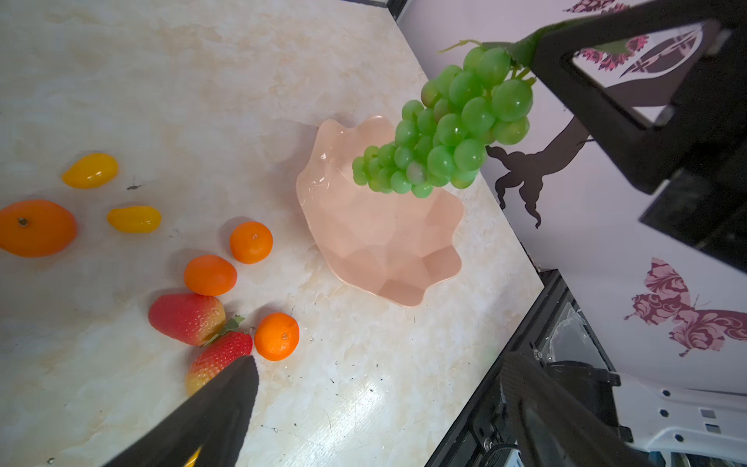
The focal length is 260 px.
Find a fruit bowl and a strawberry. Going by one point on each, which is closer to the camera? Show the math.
Fruit bowl: pixel (382, 237), depth ≈ 39.1 cm
Strawberry: pixel (188, 316), depth ≈ 22.5 cm
Comparison: 22.5 < 39.1
Closer to the camera: strawberry
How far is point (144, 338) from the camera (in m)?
0.23
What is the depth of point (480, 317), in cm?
44.3
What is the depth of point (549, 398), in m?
0.07
